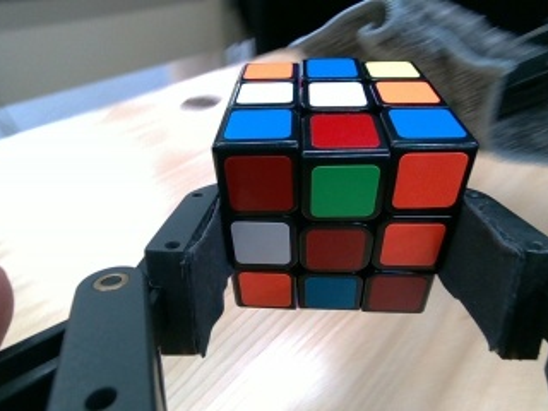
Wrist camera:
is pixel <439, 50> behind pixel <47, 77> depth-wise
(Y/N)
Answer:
N
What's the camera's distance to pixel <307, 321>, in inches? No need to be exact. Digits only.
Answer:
9
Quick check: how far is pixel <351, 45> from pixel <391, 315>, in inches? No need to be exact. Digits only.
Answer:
6
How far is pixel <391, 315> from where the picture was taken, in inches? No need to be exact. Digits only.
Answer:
8
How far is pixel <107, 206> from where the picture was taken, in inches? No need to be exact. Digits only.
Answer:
12
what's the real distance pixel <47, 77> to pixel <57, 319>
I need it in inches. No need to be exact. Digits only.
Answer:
57
